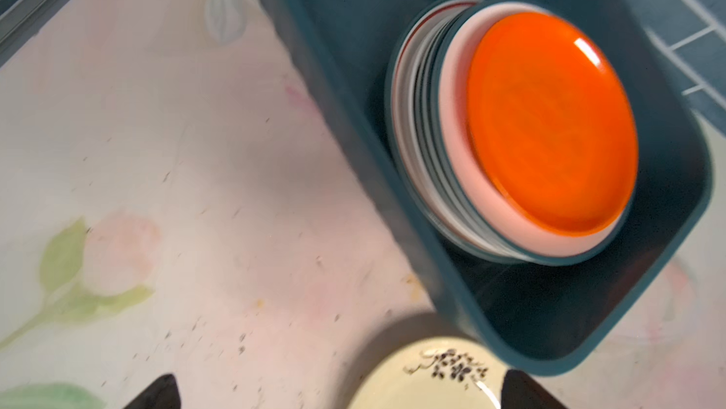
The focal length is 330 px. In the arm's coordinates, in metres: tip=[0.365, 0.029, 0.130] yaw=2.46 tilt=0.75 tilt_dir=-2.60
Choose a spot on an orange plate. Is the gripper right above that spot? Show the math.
Orange plate: pixel (549, 114)
Going straight down, the gripper lands at: (277, 328)
Error right in the picture ≈ 0.186 m
Error up in the picture ≈ 0.136 m
Picture right, in the arm's axes = (cos(yaw), sin(yaw)) = (cos(2.46), sin(2.46)) = (-0.777, 0.630)
Picture up, in the arm's axes = (-sin(yaw), cos(yaw)) = (-0.630, -0.777)
Move = error right * picture right + error up * picture up = 0.186 * (-0.777, 0.630) + 0.136 * (-0.630, -0.777) = (-0.230, 0.012) m
New position = tip + move = (0.365, 0.029) + (-0.230, 0.012) = (0.135, 0.041) m
Length of the move = sqrt((-0.230)^2 + 0.012^2) = 0.230 m
Lined up (within 0.02 m)? 0.230 >= 0.02, so no
